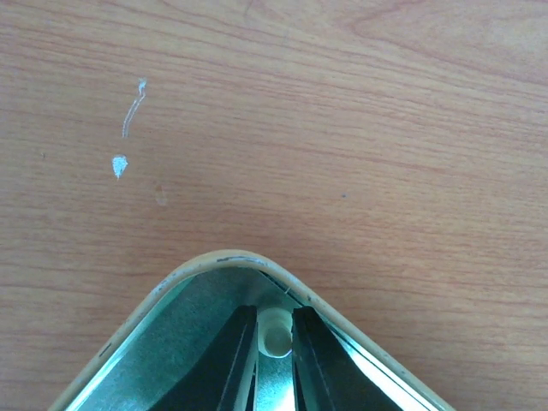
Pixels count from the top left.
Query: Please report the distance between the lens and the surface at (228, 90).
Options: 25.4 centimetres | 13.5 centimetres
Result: 13.5 centimetres
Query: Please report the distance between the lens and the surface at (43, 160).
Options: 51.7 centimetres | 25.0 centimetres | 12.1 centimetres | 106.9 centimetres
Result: 12.1 centimetres
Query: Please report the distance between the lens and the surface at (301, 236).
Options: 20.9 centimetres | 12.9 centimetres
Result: 12.9 centimetres
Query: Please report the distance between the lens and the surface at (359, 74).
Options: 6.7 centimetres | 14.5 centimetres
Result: 14.5 centimetres
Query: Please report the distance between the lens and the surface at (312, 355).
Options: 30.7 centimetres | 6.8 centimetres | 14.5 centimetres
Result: 6.8 centimetres
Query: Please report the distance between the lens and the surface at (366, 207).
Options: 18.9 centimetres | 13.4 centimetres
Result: 13.4 centimetres
